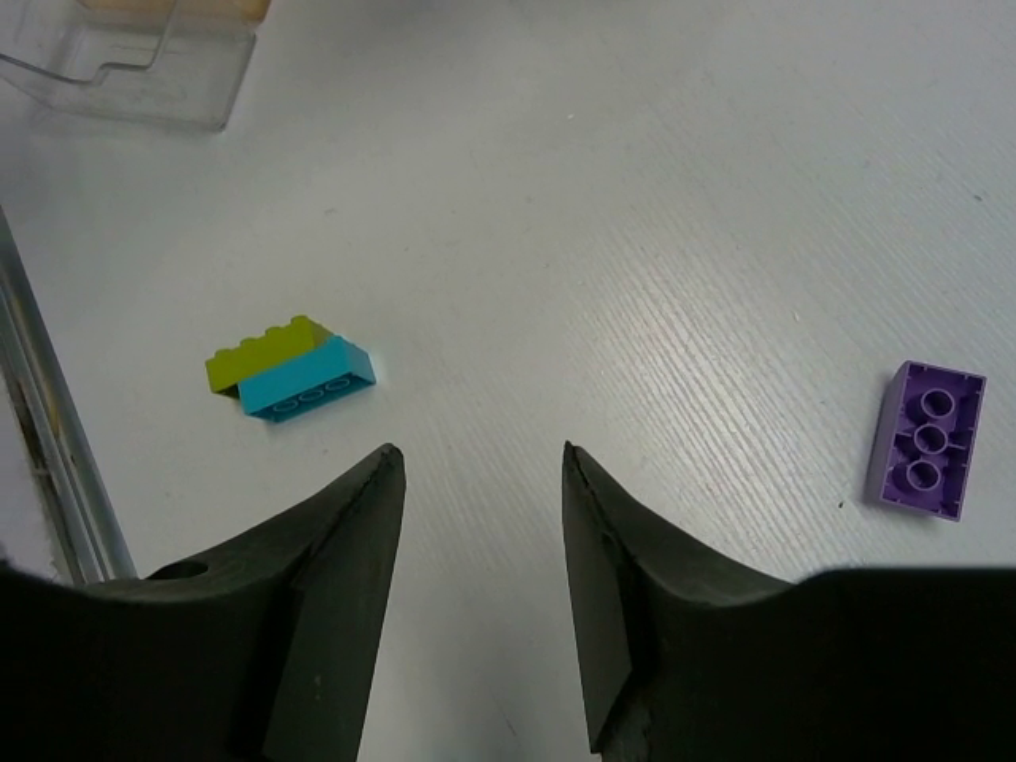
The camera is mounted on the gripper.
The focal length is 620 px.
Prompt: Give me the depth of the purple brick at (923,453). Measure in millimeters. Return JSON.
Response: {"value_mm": 264}

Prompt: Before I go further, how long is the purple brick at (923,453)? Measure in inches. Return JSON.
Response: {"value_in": 2.4}

